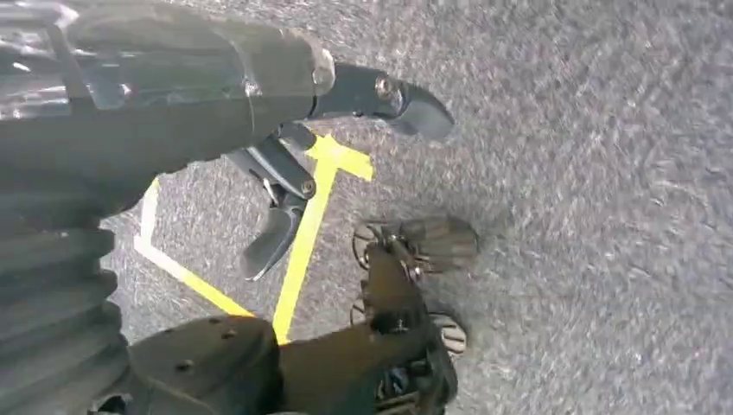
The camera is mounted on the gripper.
**Question:** The spot at pixel (613, 367) is how far from the camera, in millimeters? Just the number.
**Answer:** 507

**Question:** Tell me the distance from the viewpoint to the spot at pixel (564, 59). (Unit: millimeters) Just the number.
**Answer:** 452

**Question:** I'm wondering how far the spot at pixel (512, 69) is from the spot at pixel (318, 157). (Unit: millimeters) Just the number.
**Answer:** 308

